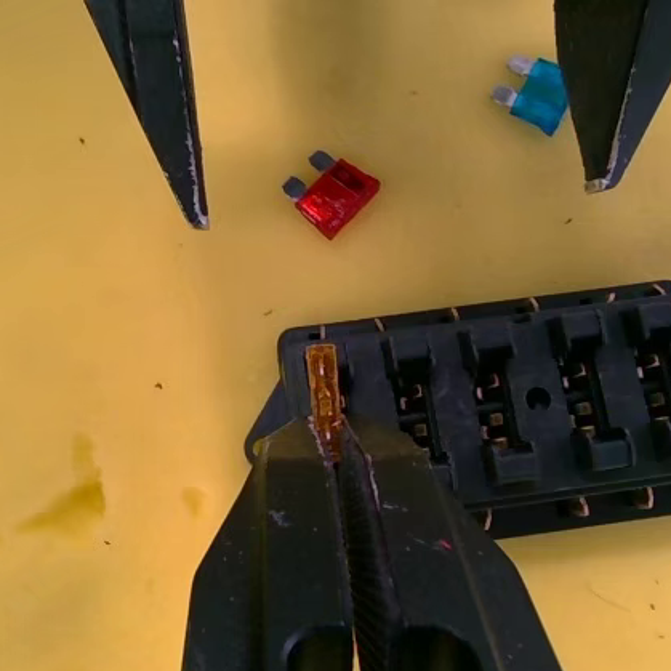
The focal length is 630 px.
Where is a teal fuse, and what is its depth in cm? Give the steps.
Position in the image: (540, 92)
Edges: (521, 119), (551, 61)
Apparent size = √((551 − 521)² + (119 − 61)²) = 65 px
Physical size ≈ 1.8 cm
Depth = focal length × physical size / apparent size = 630 × 1.8 / 65 = 17.4 cm
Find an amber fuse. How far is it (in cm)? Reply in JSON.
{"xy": [321, 386], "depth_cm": 11.3}
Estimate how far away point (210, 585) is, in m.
0.064
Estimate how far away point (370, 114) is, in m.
0.168
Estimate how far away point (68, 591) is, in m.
0.144
